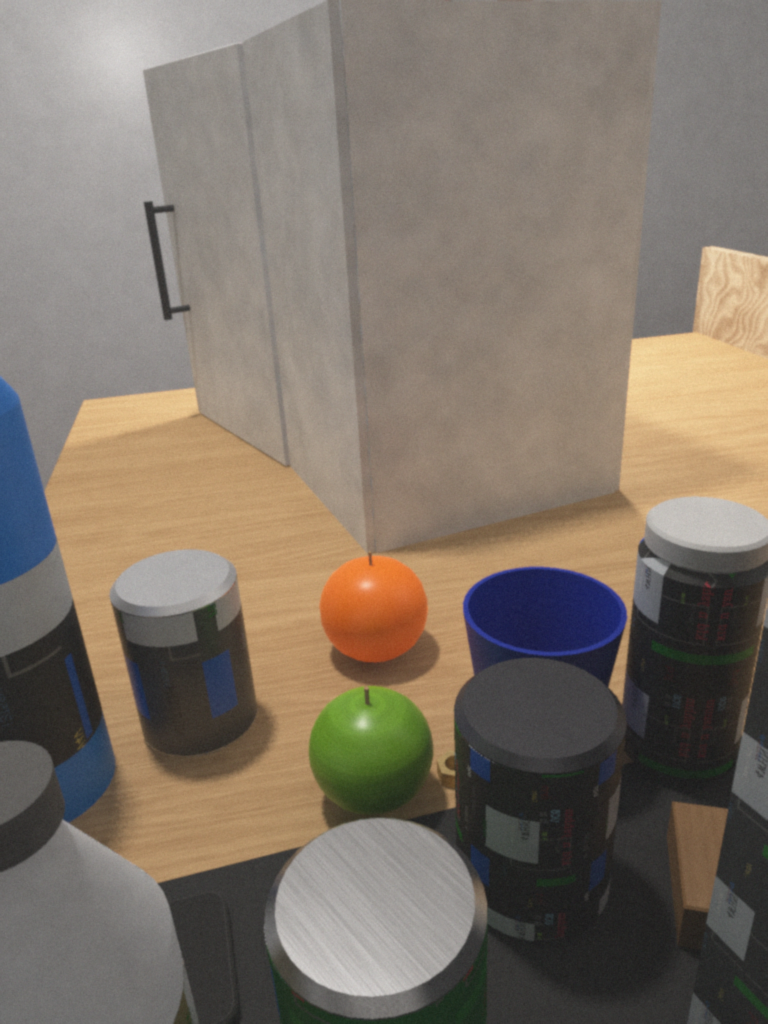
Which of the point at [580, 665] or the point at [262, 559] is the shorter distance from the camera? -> the point at [580, 665]
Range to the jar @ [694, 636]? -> around 0.390 meters
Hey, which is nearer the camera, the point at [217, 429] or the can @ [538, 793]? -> the can @ [538, 793]
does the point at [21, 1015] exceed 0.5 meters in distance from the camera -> no
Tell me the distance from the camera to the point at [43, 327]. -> around 2.399 meters
